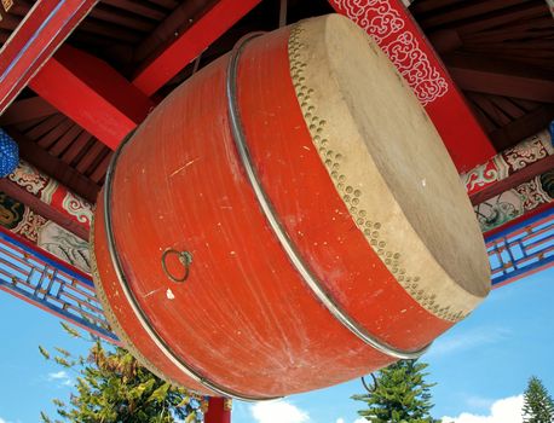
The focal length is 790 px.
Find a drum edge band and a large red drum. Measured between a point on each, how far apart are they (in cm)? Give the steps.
Drum edge band: pixel (282, 230), depth ~ 260.7 cm
Large red drum: pixel (286, 222), depth ~ 260.9 cm
Difference across the image ~ 2.7 cm
Depth difference = 260.9 - 260.7 = 0.2 cm
Total distance = sqrt(difference across the image**2 + depth difference**2) = sqrt(2.7**2 + 0.2**2) = 2.7 cm
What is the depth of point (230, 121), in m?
2.778
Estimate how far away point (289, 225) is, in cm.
260.4
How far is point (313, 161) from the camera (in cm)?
259.8
